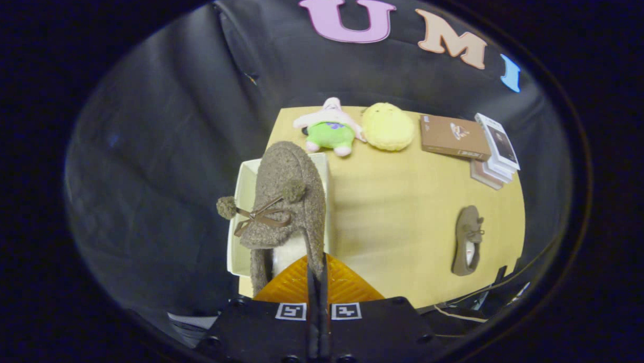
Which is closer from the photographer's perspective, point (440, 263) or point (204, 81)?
point (440, 263)

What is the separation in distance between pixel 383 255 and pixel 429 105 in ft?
2.673

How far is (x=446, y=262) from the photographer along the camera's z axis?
1.119ft

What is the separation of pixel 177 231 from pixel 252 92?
2.626ft

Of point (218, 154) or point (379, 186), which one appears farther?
point (218, 154)

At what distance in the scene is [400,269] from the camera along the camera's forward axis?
356 millimetres

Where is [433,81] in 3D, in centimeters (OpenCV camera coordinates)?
(49.6, -52.6, 51.7)

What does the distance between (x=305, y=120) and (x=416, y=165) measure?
38.3 centimetres

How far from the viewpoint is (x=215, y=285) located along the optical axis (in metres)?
0.584

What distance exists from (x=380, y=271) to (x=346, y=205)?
227 millimetres

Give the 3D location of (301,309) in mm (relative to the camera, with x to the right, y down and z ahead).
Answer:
(-9, 68, 58)

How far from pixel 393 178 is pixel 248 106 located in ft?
2.541

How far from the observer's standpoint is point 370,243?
40.6cm

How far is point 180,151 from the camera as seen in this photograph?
0.496 m

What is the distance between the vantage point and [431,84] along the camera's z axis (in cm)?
53.7

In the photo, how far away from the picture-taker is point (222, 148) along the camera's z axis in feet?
2.427

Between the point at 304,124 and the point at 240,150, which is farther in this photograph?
the point at 240,150

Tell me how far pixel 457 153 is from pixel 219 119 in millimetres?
990

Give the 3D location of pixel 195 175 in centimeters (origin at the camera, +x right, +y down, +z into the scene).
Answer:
(-53.7, -3.8, 59.2)

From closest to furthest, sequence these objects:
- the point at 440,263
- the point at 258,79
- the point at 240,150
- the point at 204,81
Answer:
the point at 440,263 → the point at 204,81 → the point at 258,79 → the point at 240,150

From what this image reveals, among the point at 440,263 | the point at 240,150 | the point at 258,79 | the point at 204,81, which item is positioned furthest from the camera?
the point at 240,150

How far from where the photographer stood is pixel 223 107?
0.635m

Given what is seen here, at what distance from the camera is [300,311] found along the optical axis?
0.057 m
